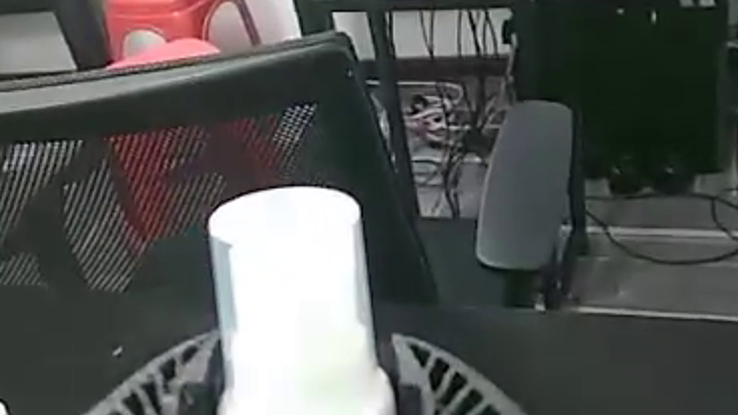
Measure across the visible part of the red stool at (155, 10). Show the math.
Actual span ≈ 32.6 cm
Edge pixels: (106, 16), (243, 0)
Span in pixels = √((243 − 106)² + (16 − 0)²) = 138 px
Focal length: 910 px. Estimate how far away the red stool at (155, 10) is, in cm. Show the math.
Distance = focal length × actual span ÷ span in pixels = 910 × 32.6 ÷ 138 = 215.0 cm
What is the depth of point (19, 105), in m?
0.47
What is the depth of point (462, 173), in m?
1.80
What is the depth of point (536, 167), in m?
0.80
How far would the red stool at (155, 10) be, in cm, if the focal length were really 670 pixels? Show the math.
Distance = focal length × actual span ÷ span in pixels = 670 × 32.6 ÷ 138 = 158.3 cm
